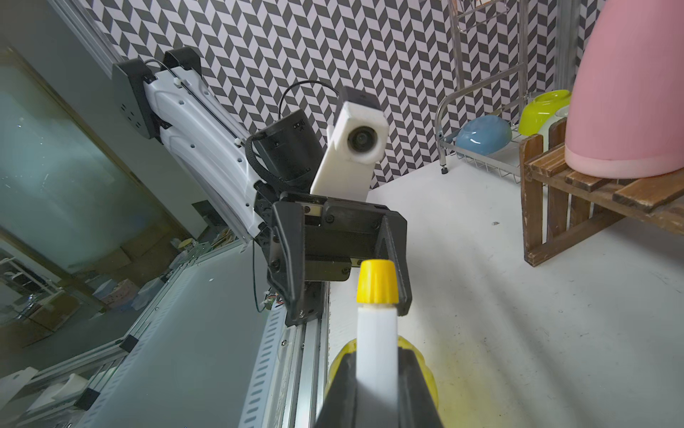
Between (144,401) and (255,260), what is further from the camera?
(255,260)

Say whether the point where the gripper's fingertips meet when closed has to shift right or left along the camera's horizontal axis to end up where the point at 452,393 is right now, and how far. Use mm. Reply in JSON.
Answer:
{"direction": "right", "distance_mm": 95}

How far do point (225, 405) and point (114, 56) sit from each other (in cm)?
68.7

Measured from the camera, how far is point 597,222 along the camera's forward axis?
1.048 ft

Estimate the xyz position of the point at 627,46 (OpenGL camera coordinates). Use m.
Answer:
(0.174, 0.108, -0.154)

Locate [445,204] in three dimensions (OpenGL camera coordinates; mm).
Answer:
(184, 37, -506)

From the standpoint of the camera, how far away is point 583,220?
31.8 cm

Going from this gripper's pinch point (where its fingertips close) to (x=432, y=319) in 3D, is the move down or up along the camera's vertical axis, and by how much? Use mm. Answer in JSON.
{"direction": "down", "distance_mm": 69}

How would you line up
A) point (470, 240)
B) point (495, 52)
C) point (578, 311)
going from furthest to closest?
point (495, 52) → point (470, 240) → point (578, 311)

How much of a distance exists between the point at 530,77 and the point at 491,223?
0.49m

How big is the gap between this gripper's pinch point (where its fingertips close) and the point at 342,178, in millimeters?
140

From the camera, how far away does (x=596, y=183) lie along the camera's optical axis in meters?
0.20

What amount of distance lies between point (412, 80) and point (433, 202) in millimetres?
299

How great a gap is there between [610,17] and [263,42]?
1.915ft

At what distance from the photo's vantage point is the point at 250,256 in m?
0.66

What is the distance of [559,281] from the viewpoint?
0.30m

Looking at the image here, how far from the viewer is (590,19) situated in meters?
0.53

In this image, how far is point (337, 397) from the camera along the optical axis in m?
0.07

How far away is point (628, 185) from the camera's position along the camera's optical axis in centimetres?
19.2

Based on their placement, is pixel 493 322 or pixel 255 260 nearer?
pixel 493 322

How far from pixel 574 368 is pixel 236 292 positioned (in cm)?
58.9

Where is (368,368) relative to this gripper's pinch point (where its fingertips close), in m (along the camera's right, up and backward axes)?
(-0.002, 0.009, 0.020)

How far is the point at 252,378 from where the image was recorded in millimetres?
360

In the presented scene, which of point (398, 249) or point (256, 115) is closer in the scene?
point (398, 249)

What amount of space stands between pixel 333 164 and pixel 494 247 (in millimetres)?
304

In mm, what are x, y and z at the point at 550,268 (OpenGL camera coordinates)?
(252, -54, -315)

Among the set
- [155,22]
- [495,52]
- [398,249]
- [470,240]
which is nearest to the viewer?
[398,249]
